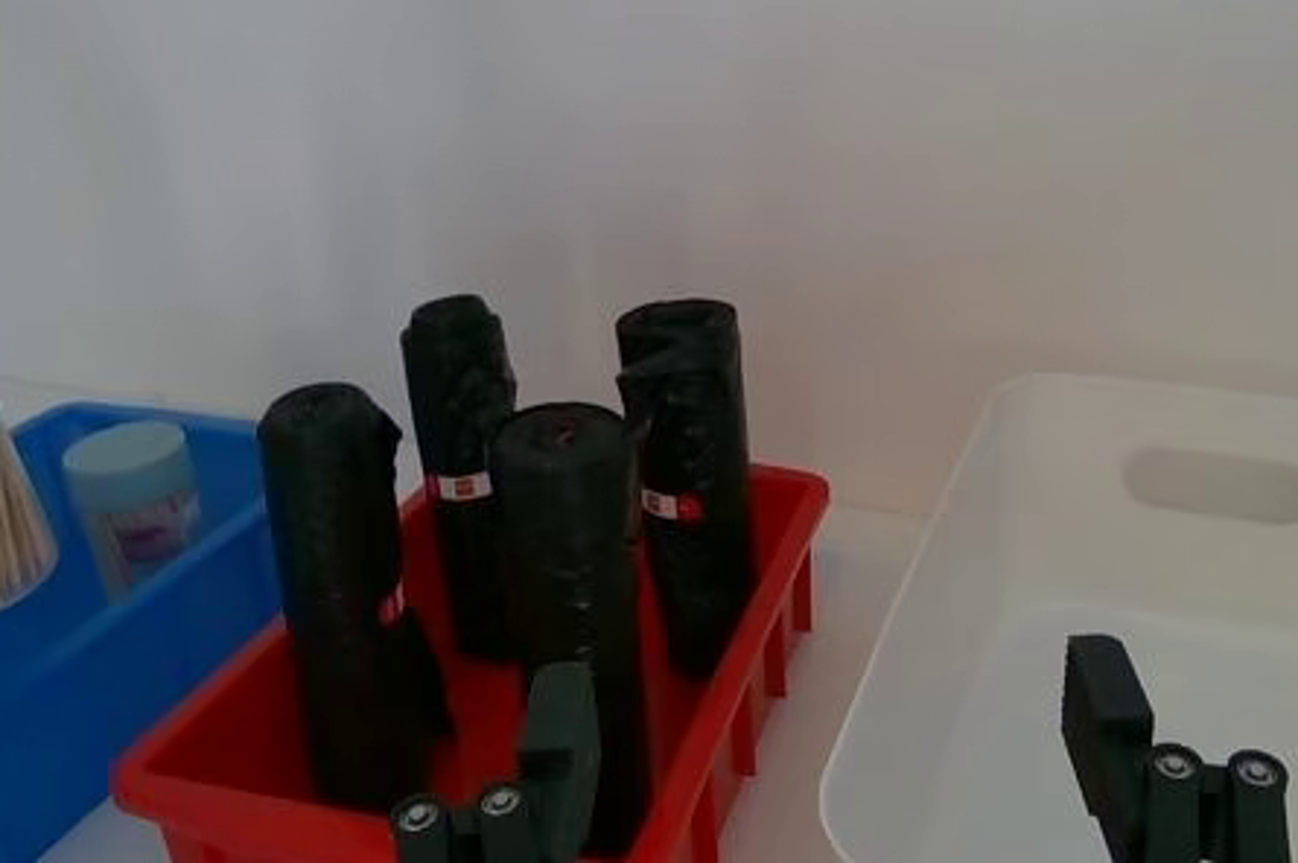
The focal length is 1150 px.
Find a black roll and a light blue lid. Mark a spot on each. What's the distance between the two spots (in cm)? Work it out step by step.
Black roll: pixel (371, 683), depth: about 38.8 cm
Light blue lid: pixel (129, 465), depth: about 50.4 cm
Gap across the image: about 16.3 cm
Depth gap = 50.4 - 38.8 = 11.6 cm
Straight-line distance = sqrt(gap across the image^2 + depth gap^2) = sqrt(16.3^2 + 11.6^2) = 20.0 cm
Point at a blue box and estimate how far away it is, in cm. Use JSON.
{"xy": [7, 712], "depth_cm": 38.1}
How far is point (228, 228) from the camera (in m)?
0.67
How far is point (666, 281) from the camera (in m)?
0.61
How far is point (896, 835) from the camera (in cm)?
36.8
